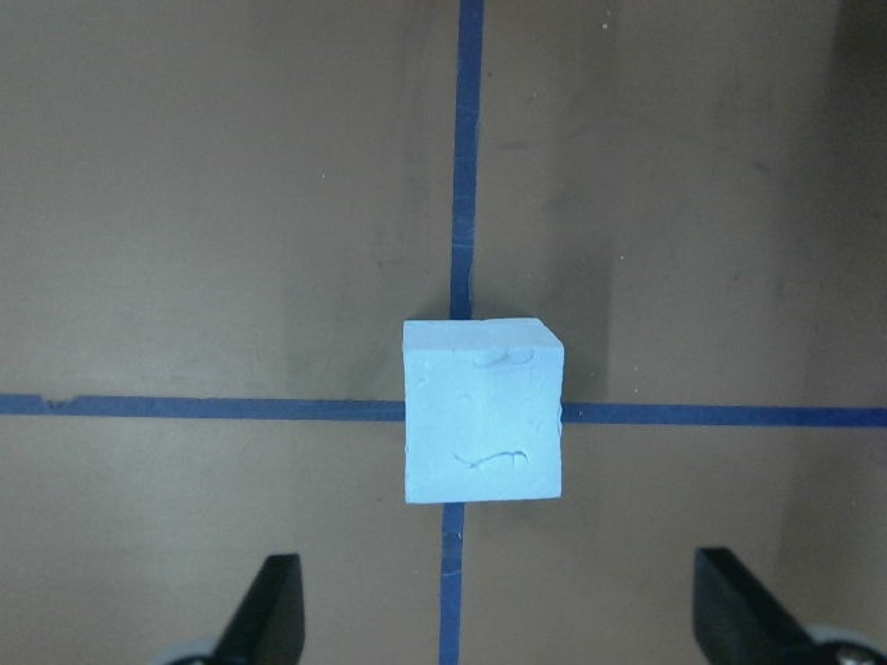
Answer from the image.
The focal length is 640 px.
| gripper tip distance to the block | 8.6 cm |
